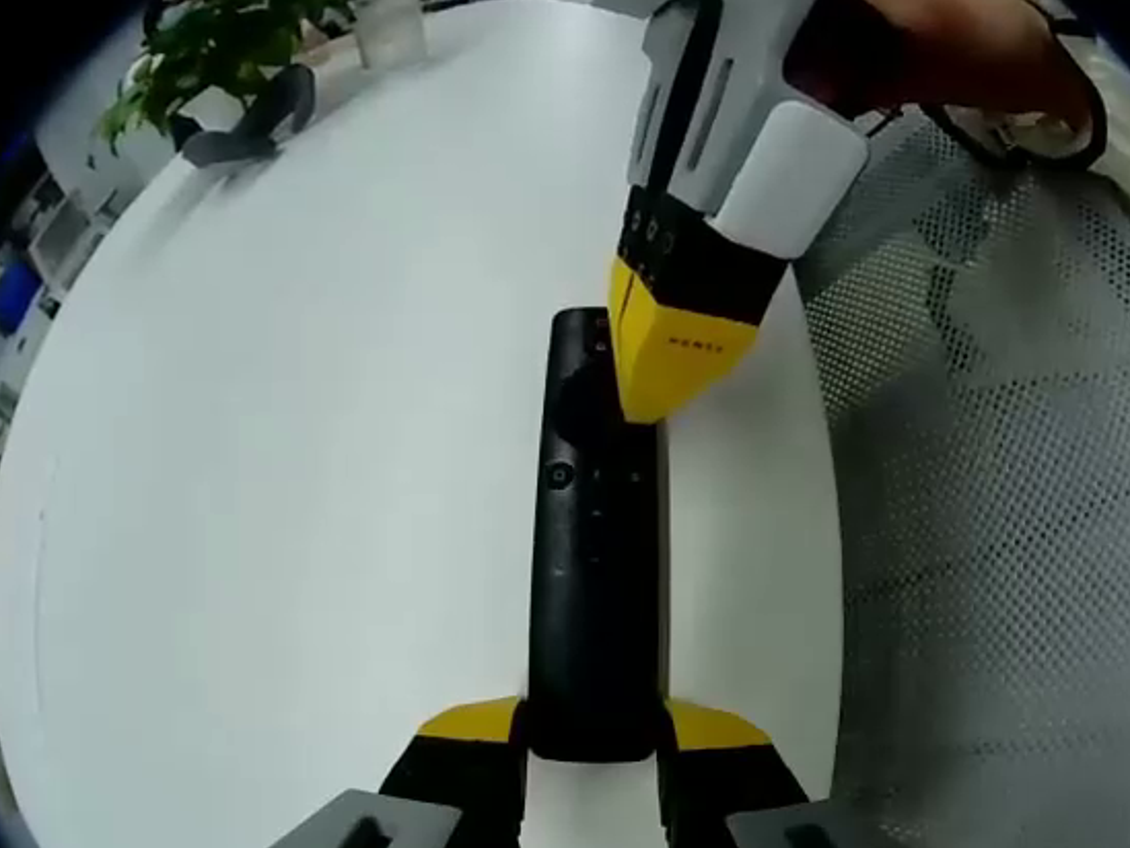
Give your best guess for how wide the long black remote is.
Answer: 3.9 cm
